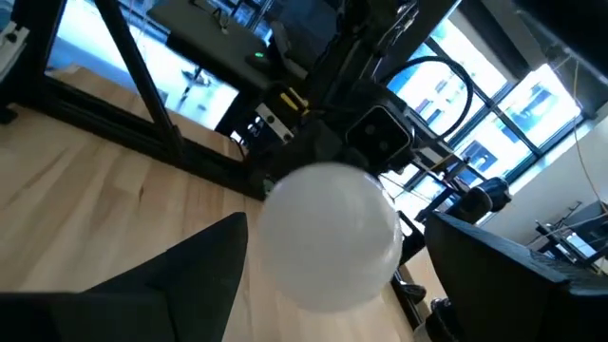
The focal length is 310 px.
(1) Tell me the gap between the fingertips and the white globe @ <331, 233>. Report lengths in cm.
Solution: 0.5
